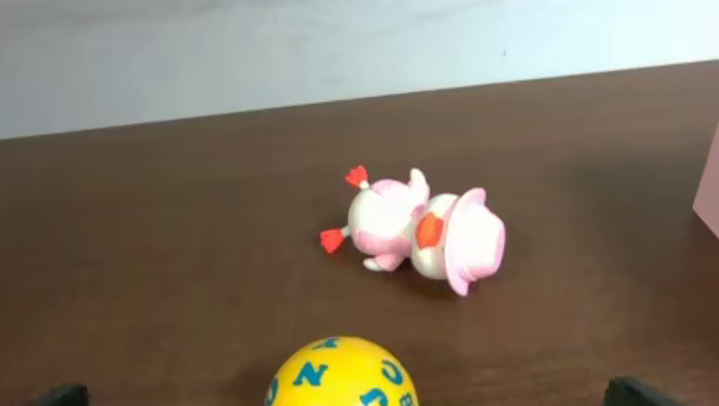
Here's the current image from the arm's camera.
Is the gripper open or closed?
The gripper looks open, with its two dark tips far apart at the bottom corners.

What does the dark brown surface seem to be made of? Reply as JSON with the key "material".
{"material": "wood"}

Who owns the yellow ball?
I can't tell from the photo who owns it.

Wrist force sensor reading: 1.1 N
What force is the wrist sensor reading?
The wrist force sensor reads 1.1 N.

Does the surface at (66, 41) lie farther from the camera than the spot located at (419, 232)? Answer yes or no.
Yes

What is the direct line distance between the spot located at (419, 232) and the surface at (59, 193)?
~0.380 m

